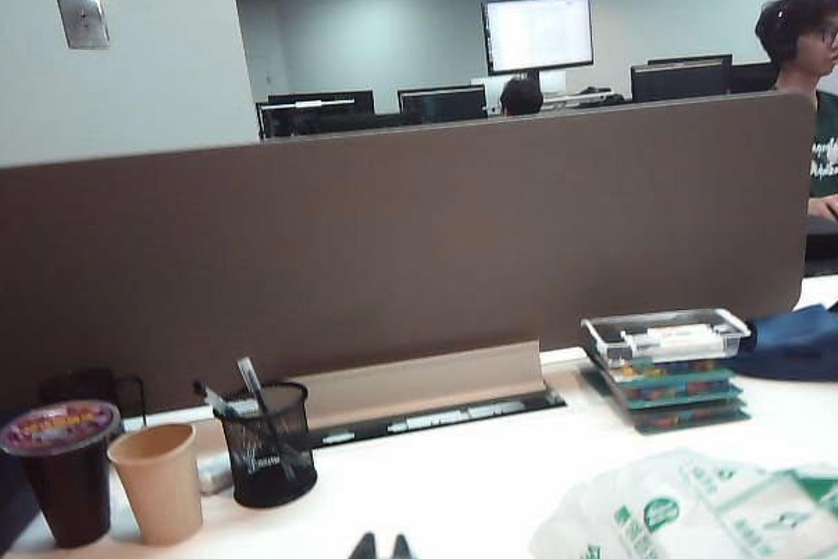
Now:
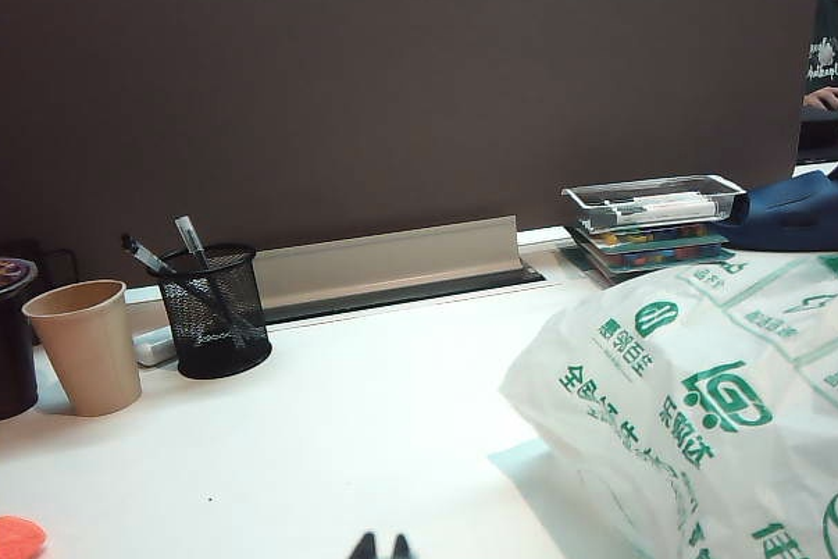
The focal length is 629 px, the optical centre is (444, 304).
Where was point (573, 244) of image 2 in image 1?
[592, 366]
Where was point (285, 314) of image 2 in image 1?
[329, 435]
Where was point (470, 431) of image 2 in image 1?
out of view
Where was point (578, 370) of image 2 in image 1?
[597, 551]
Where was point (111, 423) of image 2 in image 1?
[178, 555]
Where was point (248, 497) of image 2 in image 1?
out of view
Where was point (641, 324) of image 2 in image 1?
[649, 519]
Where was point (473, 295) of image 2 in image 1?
[500, 421]
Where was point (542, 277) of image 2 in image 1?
[564, 403]
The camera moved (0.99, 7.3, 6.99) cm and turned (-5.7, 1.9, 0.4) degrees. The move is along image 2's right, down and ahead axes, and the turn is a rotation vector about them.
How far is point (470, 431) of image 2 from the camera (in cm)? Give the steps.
Match in image 1: out of view, so can't triangulate
Depth by eye ≈ 44.3 cm
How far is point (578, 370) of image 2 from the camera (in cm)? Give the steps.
Match in image 1: (597, 551)
Lens distortion: small
Corrected for the turn = (597, 551) rotated by (5.7, -1.9, -0.4) degrees = (572, 479)
Shift in y = 479 − 370 = 109 px
Pixels from centre = 479 − 304 = 175 px
Depth = (focal length × move down − pixels from centre × move ahead) ÷ shift = (629 × 7.3 − 175 × 6.99) ÷ 109 = (4591.7 − 1223.25) ÷ 109 = 3368.45 ÷ 109 = 30.9 cm
